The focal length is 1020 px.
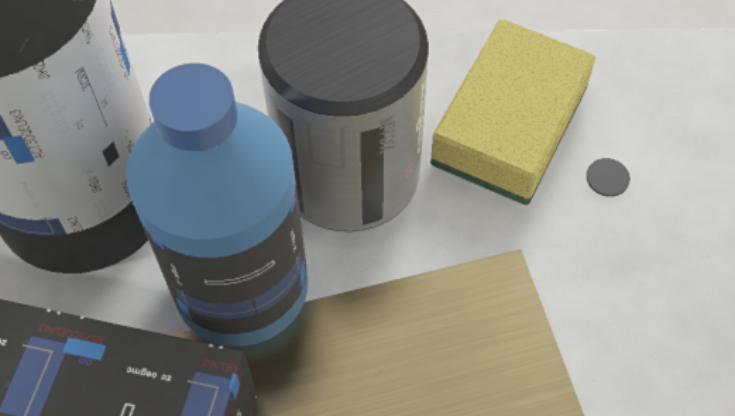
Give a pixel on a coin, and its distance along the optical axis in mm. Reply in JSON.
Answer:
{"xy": [608, 176], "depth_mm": 528}

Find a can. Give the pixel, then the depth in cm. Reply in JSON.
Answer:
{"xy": [347, 99], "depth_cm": 42.2}

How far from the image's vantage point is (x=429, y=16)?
5.139ft

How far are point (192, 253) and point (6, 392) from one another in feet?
0.311

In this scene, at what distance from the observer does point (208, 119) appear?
36.1 centimetres

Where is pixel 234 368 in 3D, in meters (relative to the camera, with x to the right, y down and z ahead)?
(-0.054, 0.066, 0.417)

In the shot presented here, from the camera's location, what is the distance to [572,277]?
50.2cm

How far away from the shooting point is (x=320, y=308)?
494 millimetres

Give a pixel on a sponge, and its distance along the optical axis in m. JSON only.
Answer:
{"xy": [511, 110], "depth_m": 0.517}

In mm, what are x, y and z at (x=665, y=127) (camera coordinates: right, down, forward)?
(162, -44, 546)

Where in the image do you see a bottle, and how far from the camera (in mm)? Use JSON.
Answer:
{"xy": [219, 208], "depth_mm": 385}

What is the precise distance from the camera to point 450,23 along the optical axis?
1.559 metres

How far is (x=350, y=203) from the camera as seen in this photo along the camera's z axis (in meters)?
0.486

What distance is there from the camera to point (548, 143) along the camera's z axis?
0.507 m

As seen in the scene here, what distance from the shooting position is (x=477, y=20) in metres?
1.562
